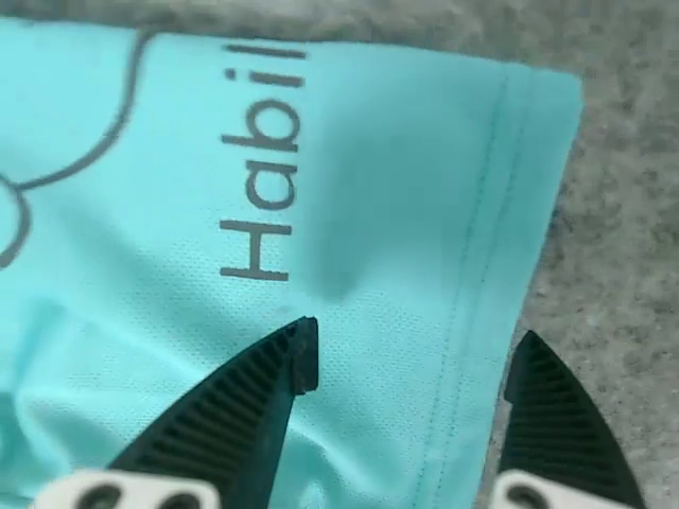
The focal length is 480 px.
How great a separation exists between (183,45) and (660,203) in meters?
0.129

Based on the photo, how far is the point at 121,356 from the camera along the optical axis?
0.449 ft

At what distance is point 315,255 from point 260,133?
0.110 feet

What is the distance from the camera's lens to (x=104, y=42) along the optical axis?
11.2cm

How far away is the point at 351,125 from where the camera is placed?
0.377 ft

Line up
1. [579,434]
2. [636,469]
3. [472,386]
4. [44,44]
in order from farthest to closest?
1. [636,469]
2. [472,386]
3. [44,44]
4. [579,434]

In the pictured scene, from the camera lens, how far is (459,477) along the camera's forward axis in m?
0.147

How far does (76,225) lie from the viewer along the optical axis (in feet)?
0.407

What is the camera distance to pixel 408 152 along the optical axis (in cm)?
11.7

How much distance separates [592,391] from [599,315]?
2.7 cm

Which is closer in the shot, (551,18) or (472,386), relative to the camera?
(551,18)

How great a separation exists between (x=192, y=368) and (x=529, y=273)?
96 mm

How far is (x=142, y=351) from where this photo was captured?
5.32 inches

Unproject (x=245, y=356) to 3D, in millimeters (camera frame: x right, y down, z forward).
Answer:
(-24, 23, 110)

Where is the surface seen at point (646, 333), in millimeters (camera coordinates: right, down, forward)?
(89, 23, 143)

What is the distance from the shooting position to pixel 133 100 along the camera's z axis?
11.4cm

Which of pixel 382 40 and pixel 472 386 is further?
pixel 472 386

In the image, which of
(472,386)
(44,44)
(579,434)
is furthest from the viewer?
(472,386)

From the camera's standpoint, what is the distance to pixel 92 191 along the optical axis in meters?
0.121

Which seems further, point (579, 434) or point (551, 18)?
point (551, 18)

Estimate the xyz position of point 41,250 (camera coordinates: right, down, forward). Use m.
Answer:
(-0.081, -0.001, 0.126)

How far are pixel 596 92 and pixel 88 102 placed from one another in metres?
0.124

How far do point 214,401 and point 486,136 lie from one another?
86 mm
